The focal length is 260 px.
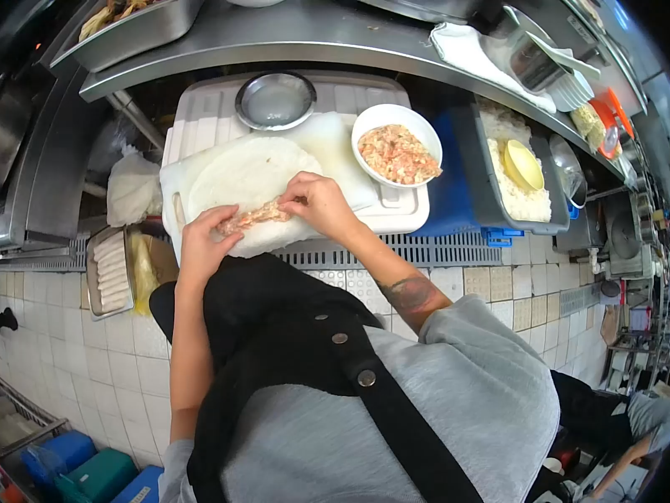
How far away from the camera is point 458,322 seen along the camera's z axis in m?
0.237

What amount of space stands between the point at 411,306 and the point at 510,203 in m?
0.432

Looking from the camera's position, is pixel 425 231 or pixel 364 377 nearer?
pixel 364 377

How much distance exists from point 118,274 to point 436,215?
139.6 centimetres

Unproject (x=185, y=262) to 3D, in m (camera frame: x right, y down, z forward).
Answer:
(-0.209, 0.013, 0.320)

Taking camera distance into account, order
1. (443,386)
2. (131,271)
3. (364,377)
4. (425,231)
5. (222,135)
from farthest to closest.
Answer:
(425,231), (131,271), (222,135), (364,377), (443,386)

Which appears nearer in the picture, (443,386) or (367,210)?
(443,386)

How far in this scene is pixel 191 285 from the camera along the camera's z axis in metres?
0.317

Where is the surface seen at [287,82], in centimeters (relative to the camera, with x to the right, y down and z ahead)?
(-9.0, -34.5, 43.7)

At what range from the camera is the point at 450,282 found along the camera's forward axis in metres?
1.230

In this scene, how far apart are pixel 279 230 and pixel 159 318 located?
39.4 centimetres

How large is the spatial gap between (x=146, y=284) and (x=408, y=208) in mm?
786

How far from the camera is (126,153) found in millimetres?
615

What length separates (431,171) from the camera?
41.4 centimetres

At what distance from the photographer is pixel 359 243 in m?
0.368

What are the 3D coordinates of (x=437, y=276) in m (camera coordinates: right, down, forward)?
(0.515, 0.119, 1.218)

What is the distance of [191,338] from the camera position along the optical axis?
12.24 inches

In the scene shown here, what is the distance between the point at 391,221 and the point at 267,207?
0.226m

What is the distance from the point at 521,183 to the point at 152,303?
991 mm

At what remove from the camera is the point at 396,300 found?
0.374 m

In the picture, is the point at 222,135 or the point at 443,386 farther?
the point at 222,135

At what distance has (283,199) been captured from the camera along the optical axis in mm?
396

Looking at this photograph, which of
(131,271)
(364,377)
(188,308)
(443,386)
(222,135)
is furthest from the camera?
(131,271)
